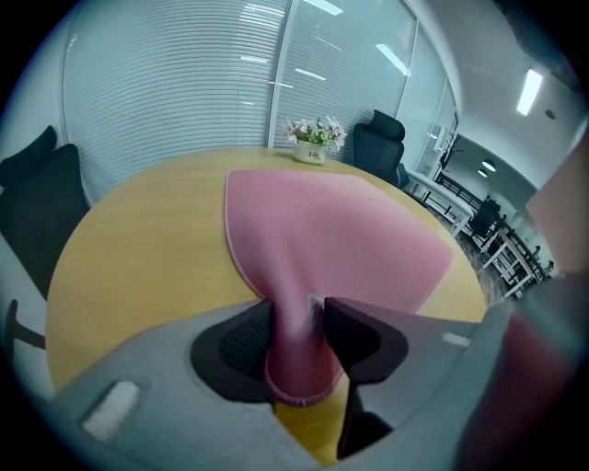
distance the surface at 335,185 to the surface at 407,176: 165.0 centimeters
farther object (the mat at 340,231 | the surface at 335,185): The surface at 335,185
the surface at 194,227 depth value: 15.7 centimeters
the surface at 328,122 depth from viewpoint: 41.1 centimeters
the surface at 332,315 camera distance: 8.2 centimeters
